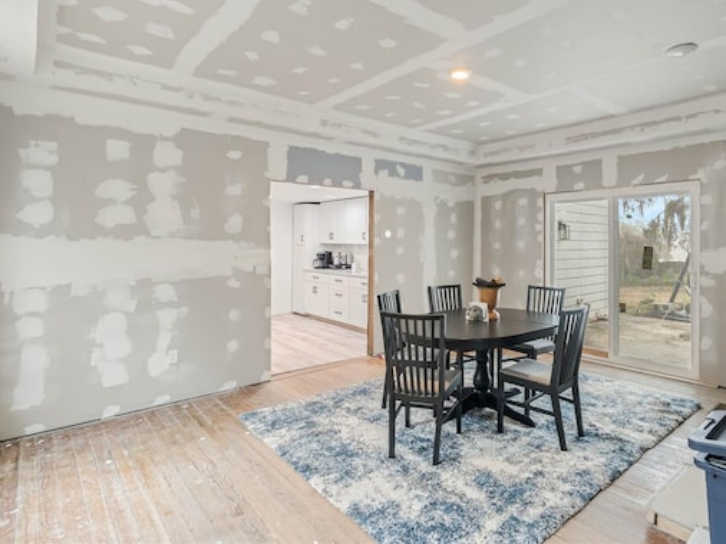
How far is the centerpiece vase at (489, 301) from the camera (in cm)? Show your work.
Edge pixels: (490, 286), (490, 320)
Actual size ≈ 29.2 cm
Apparent size = 320 − 286 = 34 px
Focal length ≈ 430 px
Distance from the camera = focal length × actual size / apparent size = 430 × 29.2 / 34 = 369.3 cm
